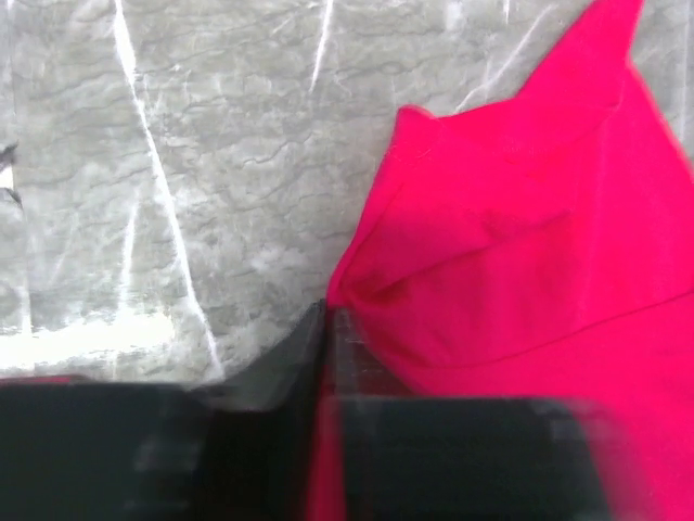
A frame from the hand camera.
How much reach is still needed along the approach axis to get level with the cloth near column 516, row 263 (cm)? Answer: 3.7
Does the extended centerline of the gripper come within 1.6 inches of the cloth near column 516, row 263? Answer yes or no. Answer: no
